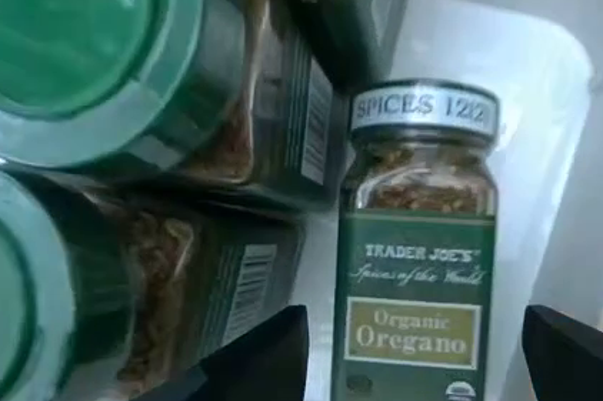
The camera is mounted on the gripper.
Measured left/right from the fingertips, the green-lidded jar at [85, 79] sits 4.7 cm left.
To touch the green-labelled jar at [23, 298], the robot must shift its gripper 5.6 cm left, 2.9 cm up and 4.2 cm back.
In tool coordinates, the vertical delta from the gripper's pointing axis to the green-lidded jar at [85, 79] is 5.6 cm up.
